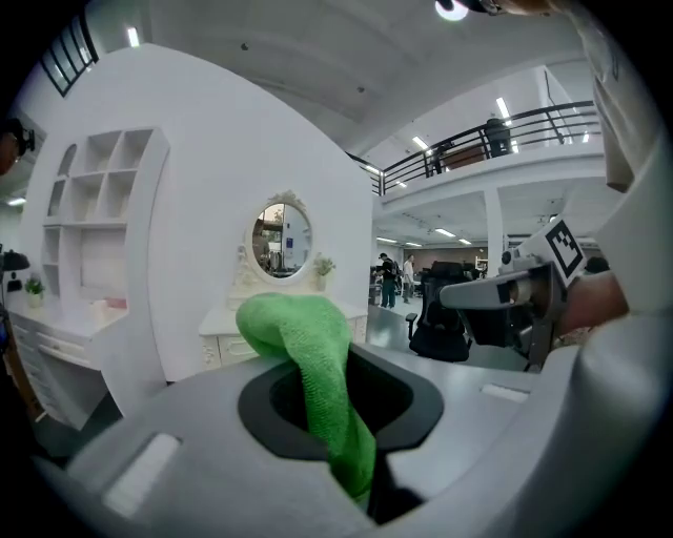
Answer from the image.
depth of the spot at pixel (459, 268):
1.52 m
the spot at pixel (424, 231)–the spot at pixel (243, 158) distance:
6.11 m
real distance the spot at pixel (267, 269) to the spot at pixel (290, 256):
0.22 m
